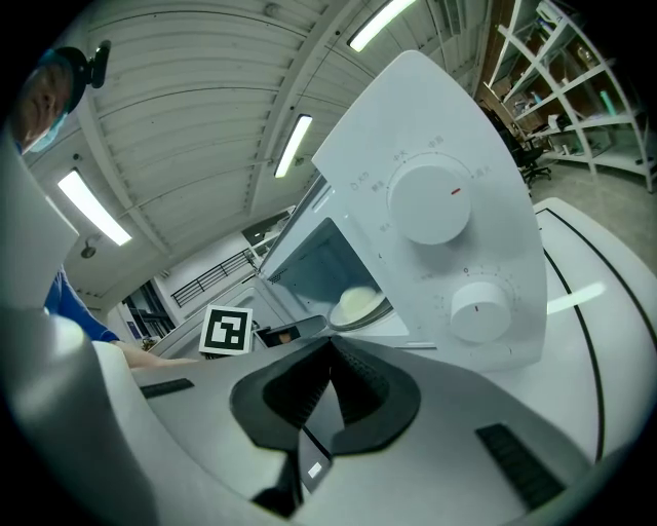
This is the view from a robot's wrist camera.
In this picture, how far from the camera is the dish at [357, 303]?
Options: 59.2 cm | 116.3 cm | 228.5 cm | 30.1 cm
30.1 cm
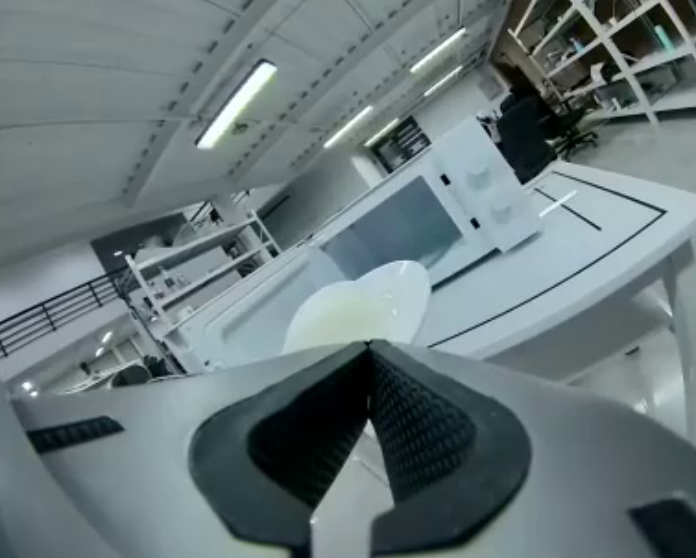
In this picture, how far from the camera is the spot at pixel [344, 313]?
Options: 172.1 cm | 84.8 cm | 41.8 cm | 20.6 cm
20.6 cm
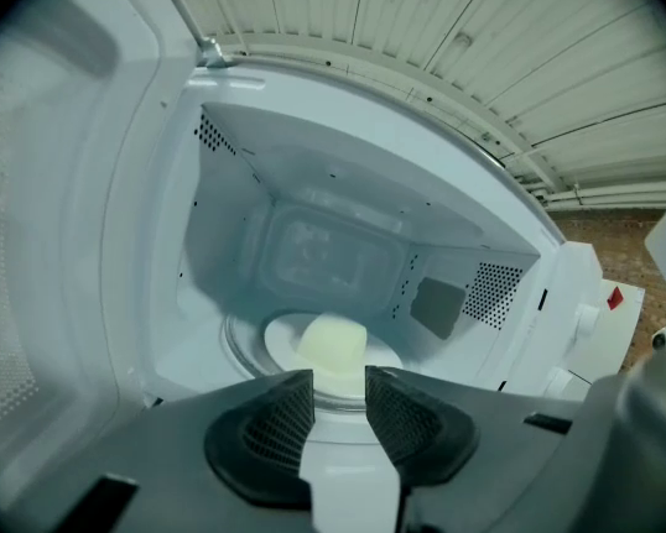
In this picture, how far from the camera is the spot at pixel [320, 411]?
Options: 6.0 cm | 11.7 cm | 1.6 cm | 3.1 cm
11.7 cm
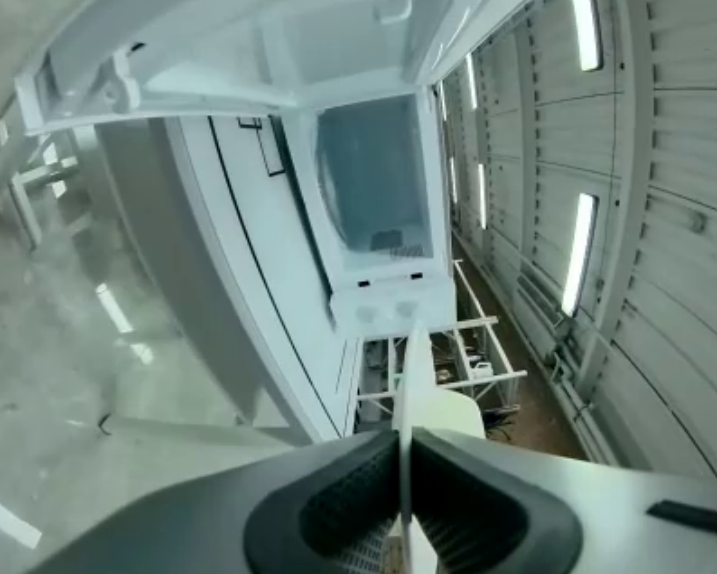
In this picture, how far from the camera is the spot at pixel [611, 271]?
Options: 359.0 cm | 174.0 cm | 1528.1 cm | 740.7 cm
174.0 cm
